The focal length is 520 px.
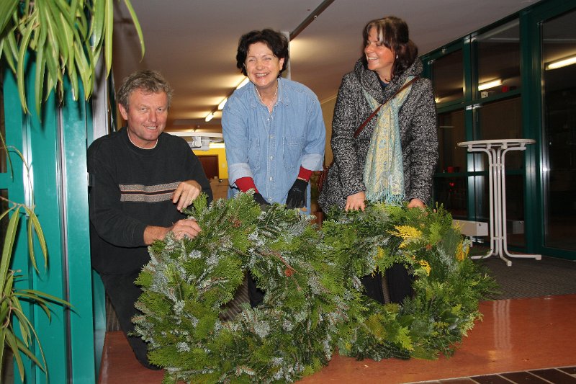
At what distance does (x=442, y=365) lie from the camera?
227 cm

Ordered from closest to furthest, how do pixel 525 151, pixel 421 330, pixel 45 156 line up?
pixel 45 156
pixel 421 330
pixel 525 151

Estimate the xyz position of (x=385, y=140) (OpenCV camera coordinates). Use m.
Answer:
(0.47, -0.25, 2.48)

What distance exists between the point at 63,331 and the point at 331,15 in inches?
223

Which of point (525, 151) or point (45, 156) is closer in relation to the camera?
point (45, 156)

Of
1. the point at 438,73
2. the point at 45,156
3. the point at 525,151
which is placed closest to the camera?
the point at 45,156

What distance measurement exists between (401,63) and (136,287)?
1.63m

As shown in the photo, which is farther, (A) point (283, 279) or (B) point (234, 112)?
(B) point (234, 112)

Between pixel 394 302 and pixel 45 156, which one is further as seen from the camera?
pixel 394 302

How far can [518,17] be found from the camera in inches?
257

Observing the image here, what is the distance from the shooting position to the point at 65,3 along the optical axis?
1038 mm

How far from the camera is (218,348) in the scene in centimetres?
194

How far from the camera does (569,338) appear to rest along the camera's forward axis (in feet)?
8.71

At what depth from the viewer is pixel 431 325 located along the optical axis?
7.41 ft

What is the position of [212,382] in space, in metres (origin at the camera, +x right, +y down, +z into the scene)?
(-0.28, 0.70, 1.91)

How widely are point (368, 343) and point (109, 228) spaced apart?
4.10 feet

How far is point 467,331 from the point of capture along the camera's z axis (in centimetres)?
280

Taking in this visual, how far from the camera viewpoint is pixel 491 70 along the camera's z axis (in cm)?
717

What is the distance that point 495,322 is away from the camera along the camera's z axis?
9.96ft

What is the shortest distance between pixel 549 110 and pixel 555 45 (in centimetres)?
73

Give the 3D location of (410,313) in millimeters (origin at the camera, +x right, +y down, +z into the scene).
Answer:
(555, 550, 2340)

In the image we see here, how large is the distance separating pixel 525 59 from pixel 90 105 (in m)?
5.64

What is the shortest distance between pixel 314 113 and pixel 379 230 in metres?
0.70
